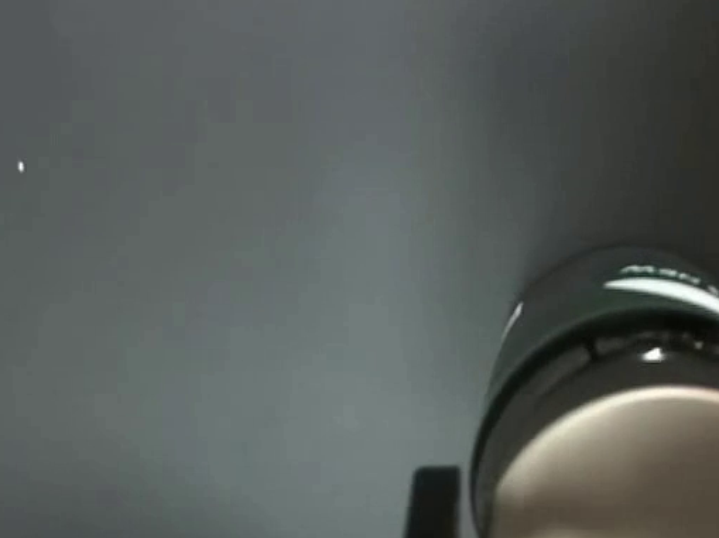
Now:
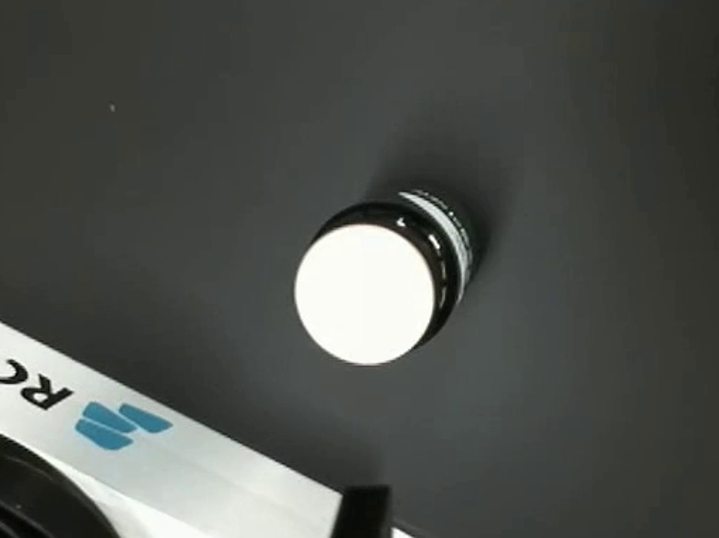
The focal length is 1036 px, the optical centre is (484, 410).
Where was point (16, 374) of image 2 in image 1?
out of view
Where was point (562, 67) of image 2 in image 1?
out of view
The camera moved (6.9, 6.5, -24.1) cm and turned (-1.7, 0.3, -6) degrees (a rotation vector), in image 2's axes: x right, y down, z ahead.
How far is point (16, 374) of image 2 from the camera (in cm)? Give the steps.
Match in image 1: out of view, so can't triangulate
Depth by eye ≈ 50.3 cm
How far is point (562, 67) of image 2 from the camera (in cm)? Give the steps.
Match in image 1: out of view, so can't triangulate
Depth by eye ≈ 47.1 cm
